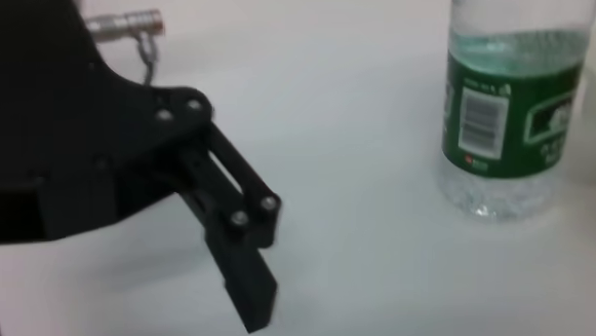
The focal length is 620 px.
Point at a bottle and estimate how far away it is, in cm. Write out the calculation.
Position in the image: (513, 110)
Edges: (445, 101), (571, 111)
Size in pixels = √((571 − 445)² + (111 − 101)²) = 126 px
True size ≈ 5.6 cm
Distance = focal length × true size / size in pixels = 620 × 5.6 / 126 = 27.6 cm
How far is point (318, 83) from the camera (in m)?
0.434
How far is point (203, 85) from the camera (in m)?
0.440
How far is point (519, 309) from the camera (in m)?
0.272
